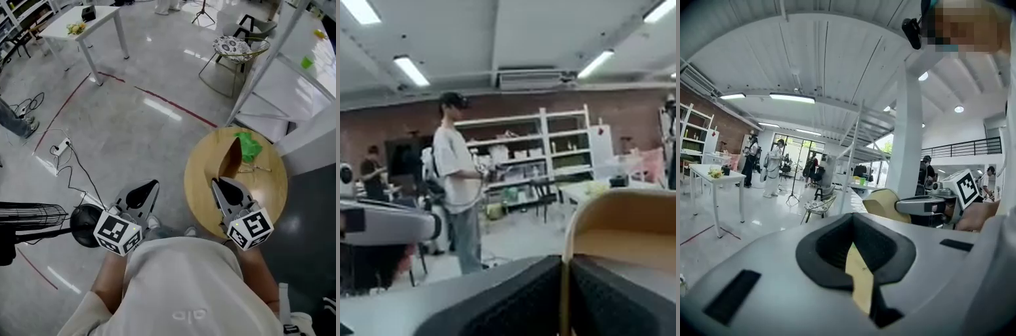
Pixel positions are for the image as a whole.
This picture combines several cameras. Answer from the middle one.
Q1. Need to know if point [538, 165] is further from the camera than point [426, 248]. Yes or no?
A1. yes

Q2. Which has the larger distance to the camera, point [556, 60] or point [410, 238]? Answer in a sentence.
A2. Comparing point [410, 238] and point [556, 60], the more distant object is point [556, 60].

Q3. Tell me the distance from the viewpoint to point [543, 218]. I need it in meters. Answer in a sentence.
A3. Point [543, 218] has a depth from the camera of 4.20 meters.

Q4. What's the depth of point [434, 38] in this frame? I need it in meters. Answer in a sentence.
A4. The photo places point [434, 38] at a depth of 3.24 meters.

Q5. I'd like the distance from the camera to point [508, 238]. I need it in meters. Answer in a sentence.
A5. From the viewpoint of this photo, point [508, 238] is 3.55 meters away.

